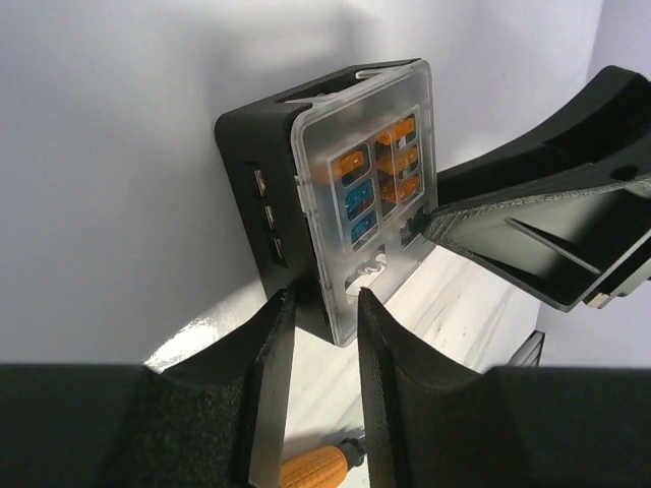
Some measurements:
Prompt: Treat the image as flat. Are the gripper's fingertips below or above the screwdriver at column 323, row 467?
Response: above

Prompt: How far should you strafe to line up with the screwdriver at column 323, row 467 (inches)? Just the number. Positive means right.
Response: +0.2

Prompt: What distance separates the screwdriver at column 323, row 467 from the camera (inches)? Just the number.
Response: 7.7

